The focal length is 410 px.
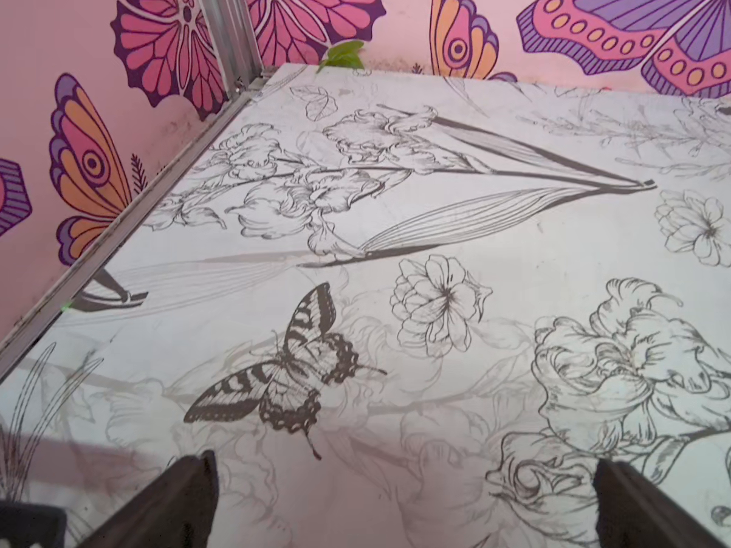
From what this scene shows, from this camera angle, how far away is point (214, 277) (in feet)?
0.836

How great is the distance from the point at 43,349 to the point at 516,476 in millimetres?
242

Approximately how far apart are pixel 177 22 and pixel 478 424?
42.2 centimetres

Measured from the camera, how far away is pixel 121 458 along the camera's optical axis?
0.193 m

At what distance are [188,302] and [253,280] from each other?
3.6 cm

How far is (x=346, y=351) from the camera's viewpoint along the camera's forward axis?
0.213 meters

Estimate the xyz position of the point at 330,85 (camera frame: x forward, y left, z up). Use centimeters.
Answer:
(39.7, 3.3, 17.4)

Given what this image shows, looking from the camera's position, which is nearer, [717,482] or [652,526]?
[652,526]

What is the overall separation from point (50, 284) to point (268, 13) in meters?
0.303

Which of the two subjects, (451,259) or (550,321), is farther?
(451,259)

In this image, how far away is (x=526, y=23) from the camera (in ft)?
1.145

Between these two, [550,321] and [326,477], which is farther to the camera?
[550,321]

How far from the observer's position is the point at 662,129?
1.005ft

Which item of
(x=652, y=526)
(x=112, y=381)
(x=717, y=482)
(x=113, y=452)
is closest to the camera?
(x=652, y=526)

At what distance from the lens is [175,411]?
20.4 centimetres

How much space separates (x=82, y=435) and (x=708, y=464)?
0.893 feet

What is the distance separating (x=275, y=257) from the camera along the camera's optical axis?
0.854 feet

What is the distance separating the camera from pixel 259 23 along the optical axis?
1.401 ft

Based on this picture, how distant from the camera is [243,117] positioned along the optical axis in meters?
0.372

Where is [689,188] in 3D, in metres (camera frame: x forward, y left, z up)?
(0.261, -0.228, 0.057)

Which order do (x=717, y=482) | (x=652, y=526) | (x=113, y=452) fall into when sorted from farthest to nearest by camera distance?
1. (x=113, y=452)
2. (x=717, y=482)
3. (x=652, y=526)

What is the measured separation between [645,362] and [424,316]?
0.112m

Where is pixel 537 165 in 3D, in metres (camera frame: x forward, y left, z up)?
(0.292, -0.130, 0.077)
